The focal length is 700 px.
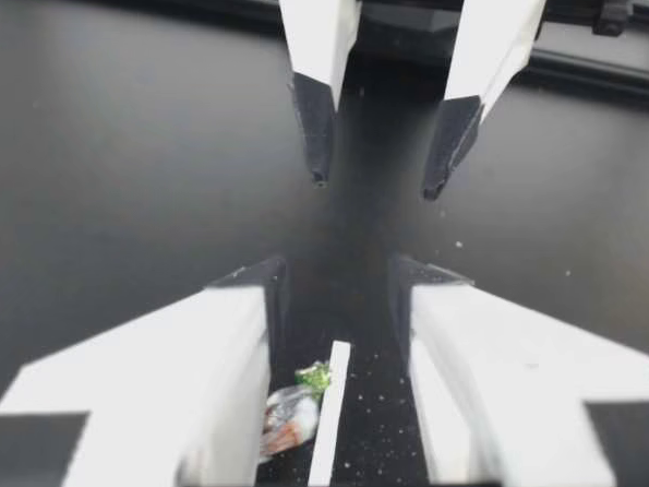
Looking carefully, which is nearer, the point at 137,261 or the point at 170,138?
the point at 137,261

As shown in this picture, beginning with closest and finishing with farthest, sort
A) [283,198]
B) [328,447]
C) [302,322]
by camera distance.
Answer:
[328,447] → [302,322] → [283,198]

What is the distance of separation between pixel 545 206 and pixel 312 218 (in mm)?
162

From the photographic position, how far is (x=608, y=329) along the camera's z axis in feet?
1.287

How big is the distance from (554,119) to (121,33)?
0.355m

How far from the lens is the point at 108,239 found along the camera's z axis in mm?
400

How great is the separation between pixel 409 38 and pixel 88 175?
0.289m

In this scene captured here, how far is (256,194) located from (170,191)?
0.053m

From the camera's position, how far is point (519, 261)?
425 millimetres

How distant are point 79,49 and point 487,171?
324 millimetres

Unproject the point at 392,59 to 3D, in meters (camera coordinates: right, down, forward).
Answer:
(0.057, -0.155, 0.582)

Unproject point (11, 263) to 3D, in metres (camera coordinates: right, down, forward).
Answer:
(-0.168, 0.011, 0.379)

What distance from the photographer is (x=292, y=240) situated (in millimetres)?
416

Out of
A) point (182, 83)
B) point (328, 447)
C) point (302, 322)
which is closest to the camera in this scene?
point (328, 447)

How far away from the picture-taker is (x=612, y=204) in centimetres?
47.7

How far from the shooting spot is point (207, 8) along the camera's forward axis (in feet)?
2.007

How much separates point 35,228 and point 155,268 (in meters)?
0.074

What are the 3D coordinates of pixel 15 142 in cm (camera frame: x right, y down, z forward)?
(-19.7, -6.5, 45.2)

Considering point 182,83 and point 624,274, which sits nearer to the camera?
point 624,274

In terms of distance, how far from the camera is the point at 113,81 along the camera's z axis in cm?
51.6

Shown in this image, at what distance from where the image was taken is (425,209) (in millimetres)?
451

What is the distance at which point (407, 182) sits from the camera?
46.9 cm

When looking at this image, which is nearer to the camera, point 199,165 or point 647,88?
point 199,165
